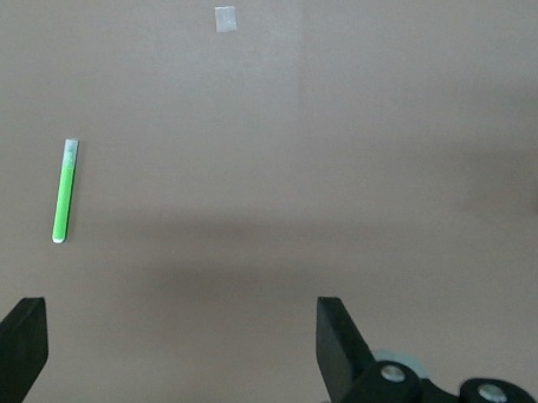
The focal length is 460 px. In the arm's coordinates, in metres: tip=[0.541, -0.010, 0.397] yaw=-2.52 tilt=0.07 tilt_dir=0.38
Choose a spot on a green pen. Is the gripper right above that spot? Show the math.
Green pen: pixel (70, 149)
Going straight down, the gripper lands at: (226, 160)
Error right in the image: about -0.196 m
Error up in the image: about 0.017 m
Image right, in the arm's axes = (cos(yaw), sin(yaw)) = (cos(-2.52), sin(-2.52)) = (-0.813, -0.582)
Image up, in the arm's axes = (-sin(yaw), cos(yaw)) = (0.582, -0.813)
Move = error right * image right + error up * image up = -0.196 * (-0.813, -0.582) + 0.017 * (0.582, -0.813) = (0.169, 0.100) m
Goal = tip + move = (0.541, -0.010) + (0.169, 0.100) = (0.710, 0.090) m
Distance to move = sqrt(0.169^2 + 0.100^2) = 0.196 m
Lined up (within 0.02 m)? 0.196 >= 0.02, so no
